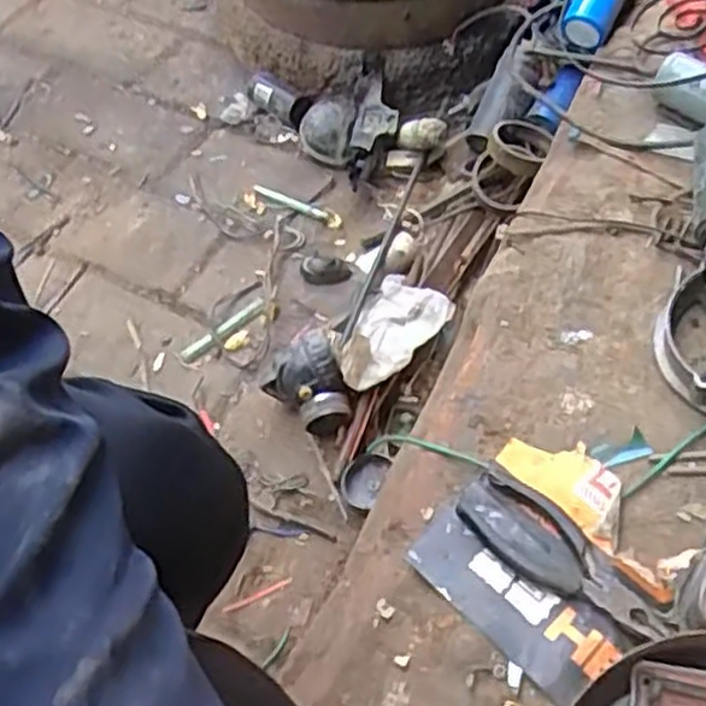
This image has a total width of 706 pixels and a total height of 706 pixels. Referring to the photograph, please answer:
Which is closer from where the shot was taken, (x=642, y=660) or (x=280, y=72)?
(x=642, y=660)

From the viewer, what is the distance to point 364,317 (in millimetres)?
883

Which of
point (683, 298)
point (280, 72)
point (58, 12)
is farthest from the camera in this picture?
point (58, 12)

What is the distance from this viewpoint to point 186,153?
3.614ft

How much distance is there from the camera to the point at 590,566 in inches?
21.98

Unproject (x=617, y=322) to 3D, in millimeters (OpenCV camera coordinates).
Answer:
(222, -25, 674)

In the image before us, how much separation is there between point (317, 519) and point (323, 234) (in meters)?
0.359

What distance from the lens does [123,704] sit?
0.772 ft

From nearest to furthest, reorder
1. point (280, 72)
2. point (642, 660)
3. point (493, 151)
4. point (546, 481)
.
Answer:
point (642, 660) → point (546, 481) → point (493, 151) → point (280, 72)

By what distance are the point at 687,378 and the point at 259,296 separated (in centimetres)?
49.7

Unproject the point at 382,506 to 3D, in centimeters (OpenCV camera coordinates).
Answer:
(2.5, 12.1, 66.7)

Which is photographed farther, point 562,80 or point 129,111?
point 129,111

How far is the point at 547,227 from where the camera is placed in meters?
0.755

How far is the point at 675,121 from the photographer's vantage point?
77.2cm

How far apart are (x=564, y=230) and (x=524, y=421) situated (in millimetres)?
200

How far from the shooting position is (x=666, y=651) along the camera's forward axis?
459 millimetres

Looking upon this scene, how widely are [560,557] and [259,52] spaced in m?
0.837

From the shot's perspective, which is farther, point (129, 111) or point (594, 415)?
point (129, 111)

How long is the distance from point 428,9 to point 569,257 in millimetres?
466

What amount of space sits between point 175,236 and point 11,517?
2.602 feet

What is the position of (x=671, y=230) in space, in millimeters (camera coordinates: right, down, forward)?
(280, -107, 698)

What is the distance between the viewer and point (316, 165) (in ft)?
3.457

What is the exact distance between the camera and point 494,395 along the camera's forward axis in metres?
0.672
